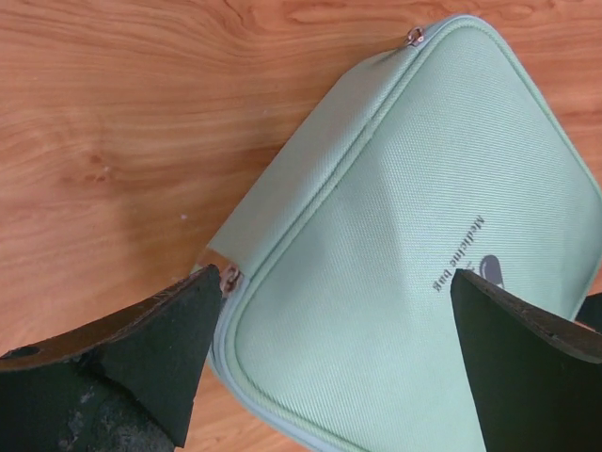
depth of point 220,149
Answer:
272 mm
Can you measure point 220,149 to point 580,241?
Answer:
258 mm
Who's farther from the camera here, point 566,277 or point 480,169?
Answer:
point 566,277
Can you tell how far point 281,173 is from the camera?
Answer:
238 mm
distance from camera to point 86,94?
Answer:
242 mm
From the viewpoint of this shot, is point 580,241 under 100 mm away? Reply YES or NO.
Answer:
NO
How far off is point 129,350 from whoever took this picture?
Answer:
88 mm
